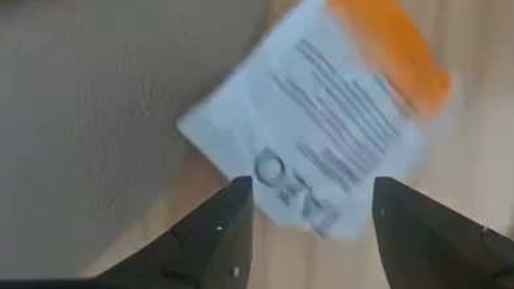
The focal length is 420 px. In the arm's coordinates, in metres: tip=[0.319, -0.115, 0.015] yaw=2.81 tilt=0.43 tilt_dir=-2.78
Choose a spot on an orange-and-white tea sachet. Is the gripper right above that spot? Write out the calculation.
Orange-and-white tea sachet: at (320, 140)
Going straight down, the gripper lands at: (287, 176)
Gap right in the image ≈ 0.012 m
Gap up in the image ≈ 0.011 m
Image right, in the arm's axes = (cos(yaw), sin(yaw)) = (cos(2.81), sin(2.81)) = (-0.946, 0.326)
Image up, in the arm's axes = (-sin(yaw), cos(yaw)) = (-0.326, -0.946)
Move = gap right × image right + gap up × image up = 0.012 × (-0.946, 0.326) + 0.011 × (-0.326, -0.946) = (-0.015, -0.006) m
New position = tip + move = (0.319, -0.115) + (-0.015, -0.006) = (0.304, -0.121) m
Length of the move = √((-0.015)² + (-0.006)²) = 0.016 m
Lined up (within 0.02 m)? 0.016 < 0.02, so yes
